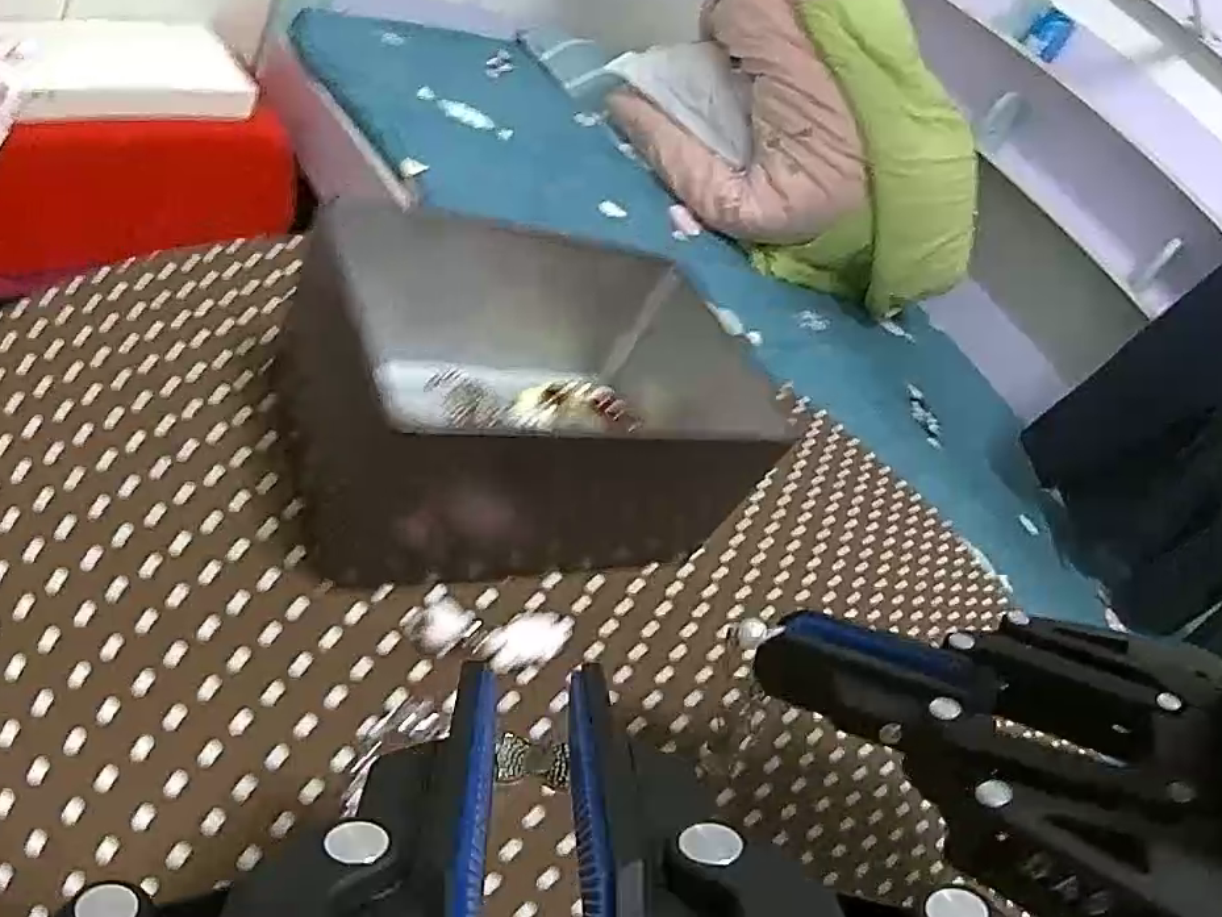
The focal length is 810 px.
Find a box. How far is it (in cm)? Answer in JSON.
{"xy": [400, 294], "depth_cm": 26.1}
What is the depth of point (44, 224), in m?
0.960
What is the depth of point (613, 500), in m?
0.234
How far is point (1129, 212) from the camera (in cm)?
120.5
